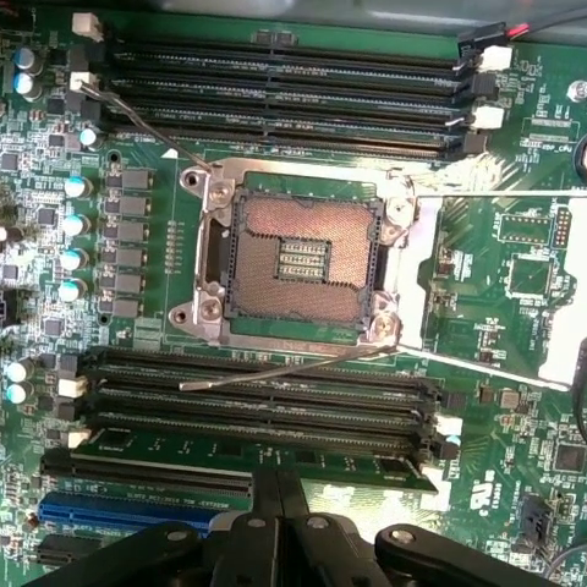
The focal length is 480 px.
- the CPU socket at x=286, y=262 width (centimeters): 8.6
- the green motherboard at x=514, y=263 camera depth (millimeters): 193
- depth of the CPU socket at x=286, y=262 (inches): 7.7
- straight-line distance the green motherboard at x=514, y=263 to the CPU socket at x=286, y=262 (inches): 3.6
